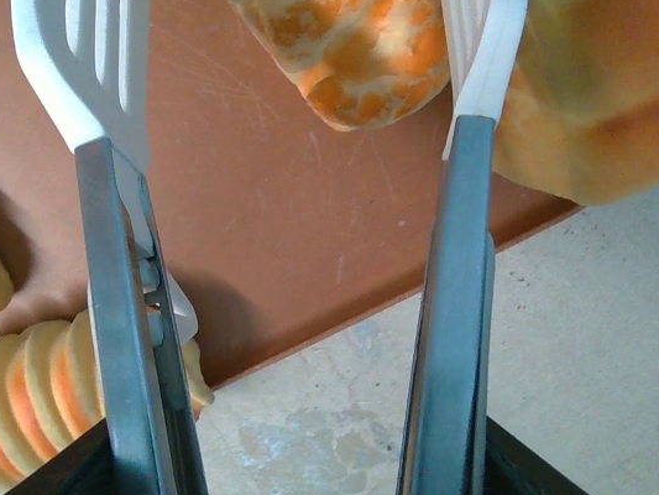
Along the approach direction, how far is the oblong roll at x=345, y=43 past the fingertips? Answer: ~3.6 in.
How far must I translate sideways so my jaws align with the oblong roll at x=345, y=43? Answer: Right: 0.6 in.
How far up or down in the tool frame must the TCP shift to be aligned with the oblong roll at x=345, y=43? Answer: Up: 2.4 in.
